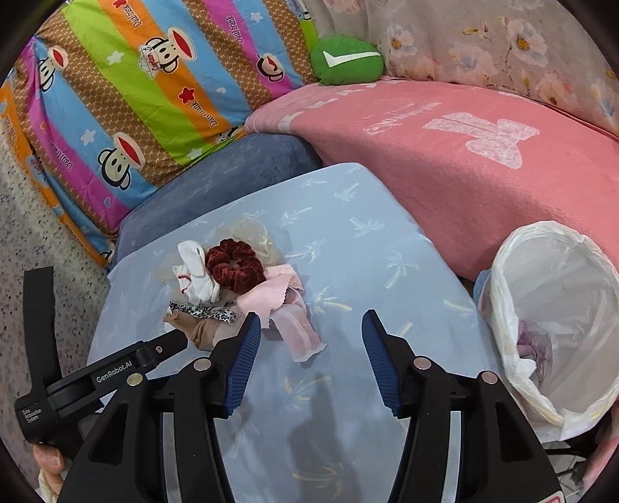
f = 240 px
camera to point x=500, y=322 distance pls ~0.157 m.
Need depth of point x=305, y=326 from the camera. ~0.223 m.
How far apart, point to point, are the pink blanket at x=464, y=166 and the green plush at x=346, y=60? ~0.954 m.
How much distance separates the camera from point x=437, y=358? ~0.178 m.
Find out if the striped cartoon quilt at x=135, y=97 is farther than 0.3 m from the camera Yes.
